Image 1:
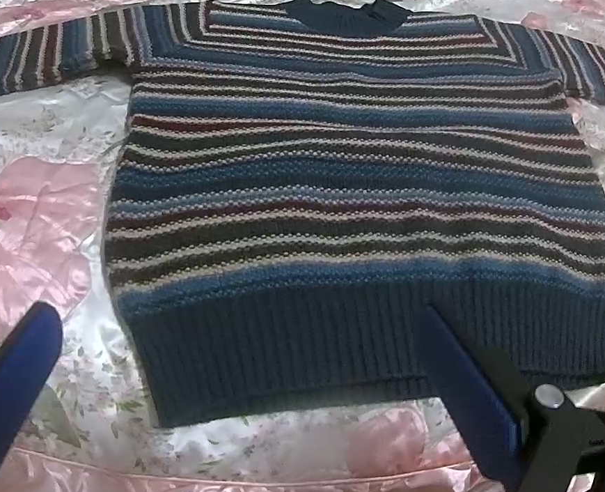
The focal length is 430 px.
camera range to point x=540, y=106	0.454 m
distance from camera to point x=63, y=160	0.352 m
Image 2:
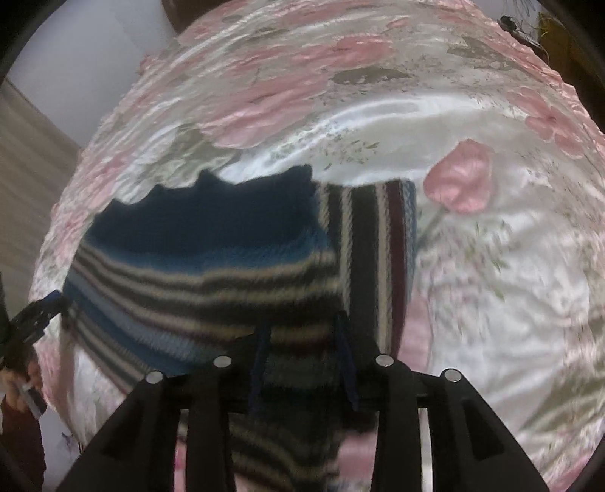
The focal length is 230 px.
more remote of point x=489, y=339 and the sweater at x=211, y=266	the sweater at x=211, y=266
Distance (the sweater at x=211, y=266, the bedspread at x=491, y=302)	0.219 m
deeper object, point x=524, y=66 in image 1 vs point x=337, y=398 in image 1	point x=524, y=66 in image 1
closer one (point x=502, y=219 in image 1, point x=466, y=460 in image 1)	point x=466, y=460 in image 1
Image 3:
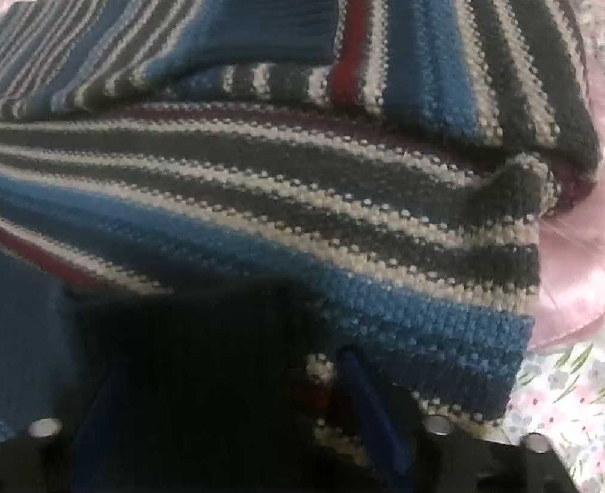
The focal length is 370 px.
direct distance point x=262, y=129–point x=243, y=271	0.064 m
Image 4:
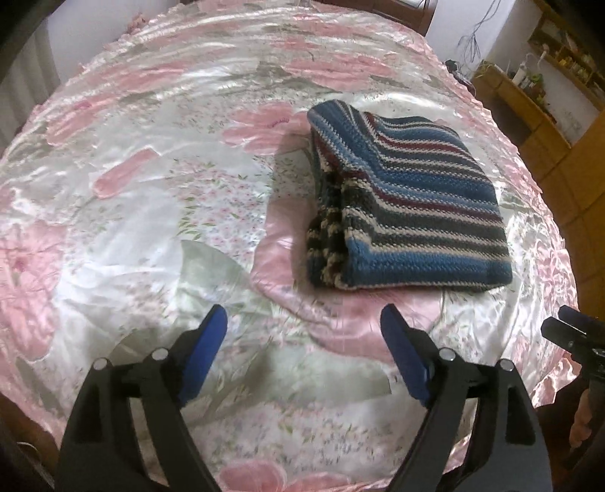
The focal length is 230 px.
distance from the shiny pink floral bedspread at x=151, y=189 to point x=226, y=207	0.099 m
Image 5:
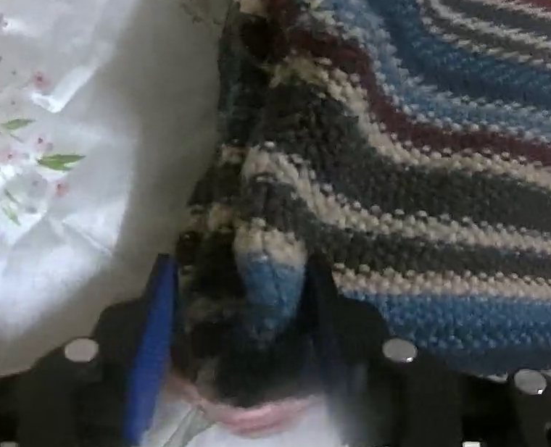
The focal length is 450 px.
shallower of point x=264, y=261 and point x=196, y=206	point x=264, y=261
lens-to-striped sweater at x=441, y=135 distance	0.145 m
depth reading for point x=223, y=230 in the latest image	0.116 m
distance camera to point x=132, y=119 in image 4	0.271 m
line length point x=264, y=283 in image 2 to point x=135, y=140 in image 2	0.558 m
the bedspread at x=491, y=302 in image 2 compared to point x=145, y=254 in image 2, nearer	the bedspread at x=491, y=302 in image 2
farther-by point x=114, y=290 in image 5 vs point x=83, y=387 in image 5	0.065 m
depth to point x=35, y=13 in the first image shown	0.491 m
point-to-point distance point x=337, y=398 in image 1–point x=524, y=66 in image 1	0.501 m
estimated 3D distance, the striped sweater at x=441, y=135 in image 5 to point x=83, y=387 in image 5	0.132 m
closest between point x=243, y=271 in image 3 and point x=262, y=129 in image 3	point x=243, y=271 in image 3
